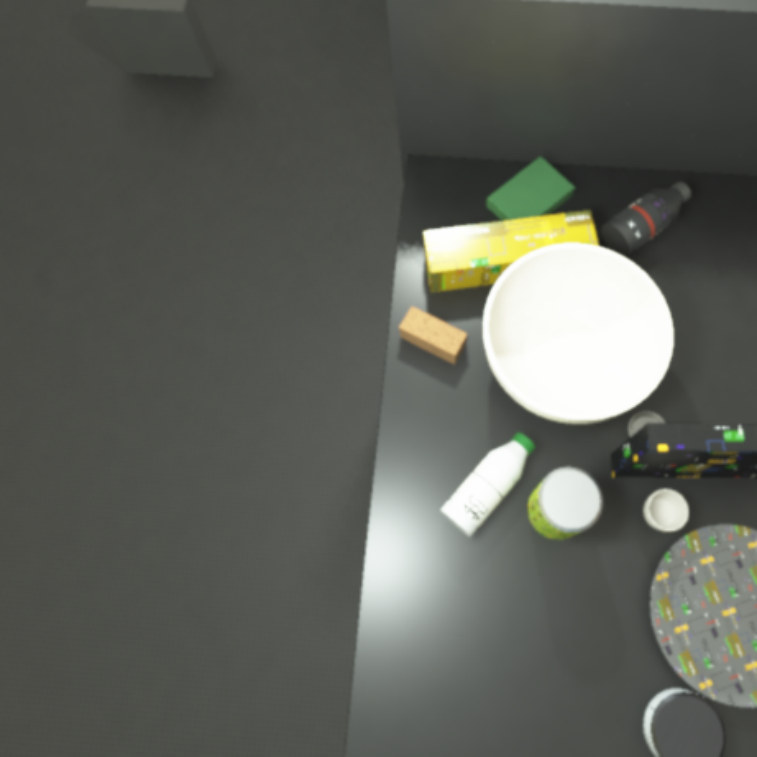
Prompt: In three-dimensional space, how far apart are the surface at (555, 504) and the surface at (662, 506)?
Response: 18.6 centimetres

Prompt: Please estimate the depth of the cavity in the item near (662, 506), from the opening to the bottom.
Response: 3.2 centimetres

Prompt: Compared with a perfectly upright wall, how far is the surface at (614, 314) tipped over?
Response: 45°

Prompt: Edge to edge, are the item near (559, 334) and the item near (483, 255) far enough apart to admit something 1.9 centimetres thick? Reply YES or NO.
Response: NO

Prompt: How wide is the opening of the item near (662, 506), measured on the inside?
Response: 4.7 centimetres

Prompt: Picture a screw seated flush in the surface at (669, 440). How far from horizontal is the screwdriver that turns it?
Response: 89°

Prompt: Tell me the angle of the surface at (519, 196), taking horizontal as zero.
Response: 0°

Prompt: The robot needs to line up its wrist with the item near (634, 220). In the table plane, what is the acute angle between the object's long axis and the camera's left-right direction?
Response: 36°

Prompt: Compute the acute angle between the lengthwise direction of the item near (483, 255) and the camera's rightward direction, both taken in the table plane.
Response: 7°

